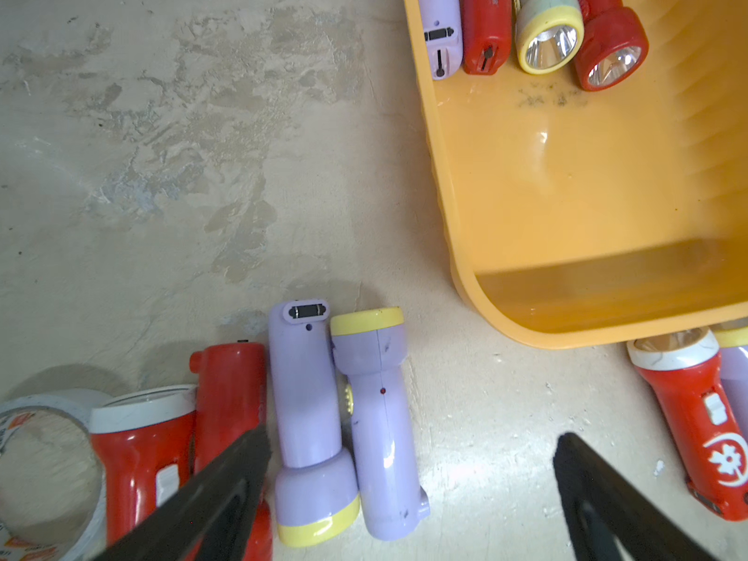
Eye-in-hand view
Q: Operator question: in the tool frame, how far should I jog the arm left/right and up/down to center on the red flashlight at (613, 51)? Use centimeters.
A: It's 14.5cm right and 12.0cm up.
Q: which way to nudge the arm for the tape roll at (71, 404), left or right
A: Pretty sure it's left.
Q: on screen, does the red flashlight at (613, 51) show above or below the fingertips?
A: In the picture, the red flashlight at (613, 51) is above the fingertips.
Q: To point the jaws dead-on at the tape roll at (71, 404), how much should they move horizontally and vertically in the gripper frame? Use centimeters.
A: You'd move 19.2cm left and 5.2cm down.
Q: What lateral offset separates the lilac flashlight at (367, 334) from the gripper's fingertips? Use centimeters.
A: From here, 2.7cm left.
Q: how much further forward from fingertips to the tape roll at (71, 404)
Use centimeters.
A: 6.2cm.
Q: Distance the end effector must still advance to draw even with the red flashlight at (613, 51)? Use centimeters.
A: 21.1cm or so.
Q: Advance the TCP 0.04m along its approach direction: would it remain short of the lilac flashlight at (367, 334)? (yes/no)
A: Yes.
